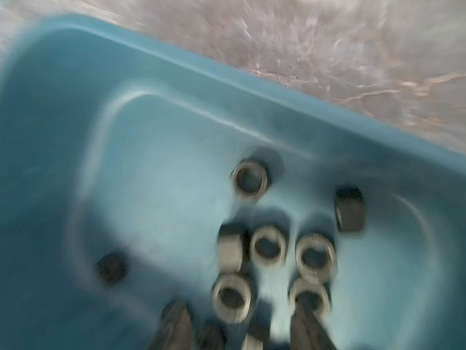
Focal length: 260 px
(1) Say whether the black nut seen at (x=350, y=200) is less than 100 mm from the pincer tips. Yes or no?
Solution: yes
